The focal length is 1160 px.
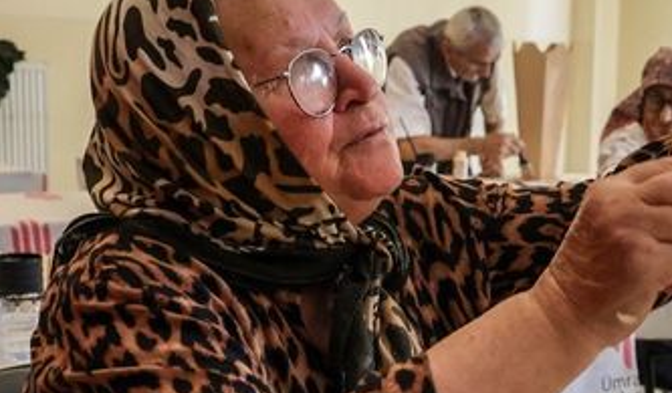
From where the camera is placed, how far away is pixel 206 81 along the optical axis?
89 centimetres

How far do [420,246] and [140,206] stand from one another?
31 centimetres

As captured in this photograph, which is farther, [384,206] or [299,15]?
[384,206]

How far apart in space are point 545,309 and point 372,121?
0.30 meters

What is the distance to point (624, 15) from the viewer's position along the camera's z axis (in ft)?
24.9

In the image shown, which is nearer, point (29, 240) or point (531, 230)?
point (531, 230)

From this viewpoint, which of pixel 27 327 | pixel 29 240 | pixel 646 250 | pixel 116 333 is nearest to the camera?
pixel 646 250

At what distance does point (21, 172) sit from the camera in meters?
4.28

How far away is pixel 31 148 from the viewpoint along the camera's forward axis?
6027 mm

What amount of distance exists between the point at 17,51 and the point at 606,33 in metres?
3.80

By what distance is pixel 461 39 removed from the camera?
4.41 metres

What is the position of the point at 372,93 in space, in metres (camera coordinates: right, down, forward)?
(0.03, -0.08, 0.92)

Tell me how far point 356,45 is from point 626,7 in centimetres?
697

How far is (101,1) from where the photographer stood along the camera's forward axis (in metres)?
6.05

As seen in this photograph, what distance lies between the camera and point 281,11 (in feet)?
2.96

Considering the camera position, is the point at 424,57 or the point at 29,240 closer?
the point at 29,240

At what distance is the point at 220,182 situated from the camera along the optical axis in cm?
90

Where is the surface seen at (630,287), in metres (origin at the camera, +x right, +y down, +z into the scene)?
(0.17, 0.05, 0.64)

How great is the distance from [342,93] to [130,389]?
0.97 feet

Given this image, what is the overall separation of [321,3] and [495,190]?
0.31 m

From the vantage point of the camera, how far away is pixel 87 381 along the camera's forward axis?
2.52 ft

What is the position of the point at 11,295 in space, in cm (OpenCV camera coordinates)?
(-47, 15, 174)

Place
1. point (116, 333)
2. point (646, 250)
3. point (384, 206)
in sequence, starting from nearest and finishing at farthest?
point (646, 250), point (116, 333), point (384, 206)
